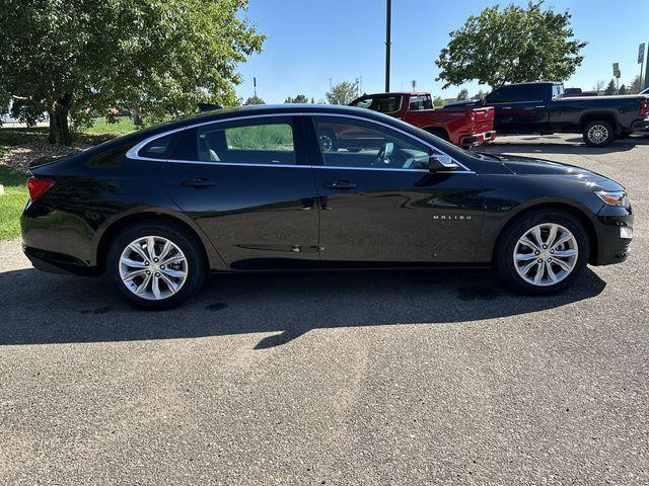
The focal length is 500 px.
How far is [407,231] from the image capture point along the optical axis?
405 centimetres

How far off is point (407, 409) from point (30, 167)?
3.57 metres

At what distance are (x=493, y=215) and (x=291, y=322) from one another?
1.82 m

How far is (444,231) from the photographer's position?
160 inches

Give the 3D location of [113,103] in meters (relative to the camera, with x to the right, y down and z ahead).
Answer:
(-5.49, -3.62, 13.09)

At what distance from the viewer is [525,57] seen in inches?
1164

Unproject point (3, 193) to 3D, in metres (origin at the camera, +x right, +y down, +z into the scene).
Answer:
(-5.21, -0.80, 8.19)

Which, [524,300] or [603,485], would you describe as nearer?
[603,485]

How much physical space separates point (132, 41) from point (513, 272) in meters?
10.5

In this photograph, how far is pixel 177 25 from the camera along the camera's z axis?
12688 mm

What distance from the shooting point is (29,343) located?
11.6ft

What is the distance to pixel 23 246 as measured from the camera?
4223 mm

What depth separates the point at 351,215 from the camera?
3.99 m

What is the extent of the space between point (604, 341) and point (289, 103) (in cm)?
309

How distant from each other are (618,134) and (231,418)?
1593 centimetres

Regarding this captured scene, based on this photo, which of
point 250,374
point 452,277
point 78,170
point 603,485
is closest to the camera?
point 603,485

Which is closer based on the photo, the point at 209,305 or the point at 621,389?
the point at 621,389

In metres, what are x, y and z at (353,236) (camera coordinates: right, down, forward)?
(0.23, -0.05, 4.02)

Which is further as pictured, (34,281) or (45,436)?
(34,281)

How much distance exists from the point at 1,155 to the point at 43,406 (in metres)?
11.5

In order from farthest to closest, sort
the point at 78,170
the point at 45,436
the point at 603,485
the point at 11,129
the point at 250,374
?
the point at 11,129, the point at 78,170, the point at 250,374, the point at 45,436, the point at 603,485

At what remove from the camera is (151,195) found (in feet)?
12.8

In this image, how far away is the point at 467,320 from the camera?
379 centimetres
